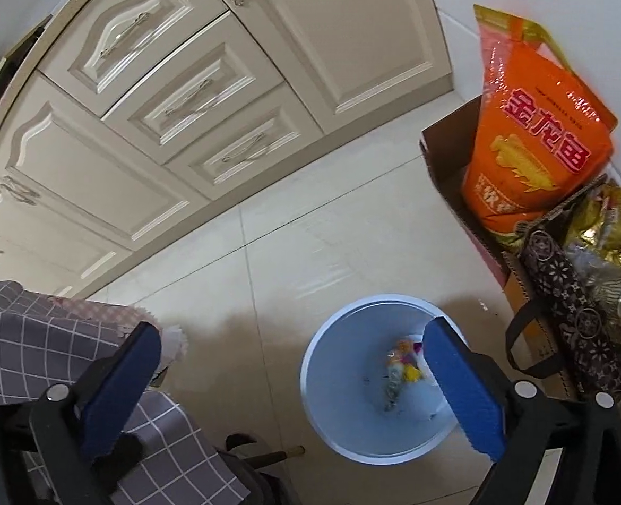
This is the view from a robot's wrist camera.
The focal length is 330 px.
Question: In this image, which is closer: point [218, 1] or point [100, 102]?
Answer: Point [218, 1]

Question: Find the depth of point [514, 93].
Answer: 399 mm

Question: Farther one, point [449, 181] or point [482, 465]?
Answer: Point [449, 181]

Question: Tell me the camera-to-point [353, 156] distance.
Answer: 924 mm

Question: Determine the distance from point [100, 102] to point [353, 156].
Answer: 703 mm

